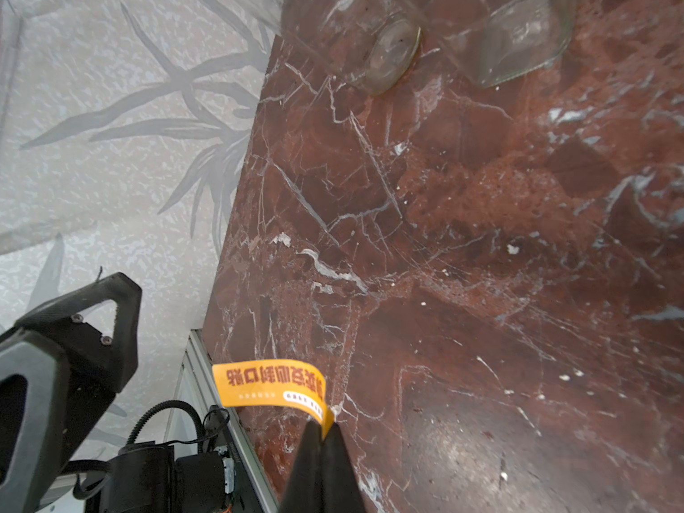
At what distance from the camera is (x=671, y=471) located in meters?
0.127

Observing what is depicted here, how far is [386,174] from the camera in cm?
26.9

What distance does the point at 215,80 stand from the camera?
0.544m

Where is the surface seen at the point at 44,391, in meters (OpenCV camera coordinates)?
(-0.114, 0.048, 0.106)

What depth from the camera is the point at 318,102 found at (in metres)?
0.376

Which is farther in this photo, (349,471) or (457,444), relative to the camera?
(457,444)

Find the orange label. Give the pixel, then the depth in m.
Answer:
(270, 385), 0.124 m

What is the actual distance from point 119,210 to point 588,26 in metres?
0.618

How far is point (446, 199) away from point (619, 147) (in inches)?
3.48

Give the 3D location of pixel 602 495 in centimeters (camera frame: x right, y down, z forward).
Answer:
(11.2, 9.7, 13.9)

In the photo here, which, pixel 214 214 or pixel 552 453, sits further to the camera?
pixel 214 214

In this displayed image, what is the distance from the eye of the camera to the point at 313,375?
0.114m

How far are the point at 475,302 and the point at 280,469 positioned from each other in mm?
263

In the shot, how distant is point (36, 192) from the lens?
434 mm

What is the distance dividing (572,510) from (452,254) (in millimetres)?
131

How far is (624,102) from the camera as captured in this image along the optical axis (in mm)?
158

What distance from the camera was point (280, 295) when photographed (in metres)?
0.370

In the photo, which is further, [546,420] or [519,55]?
[519,55]
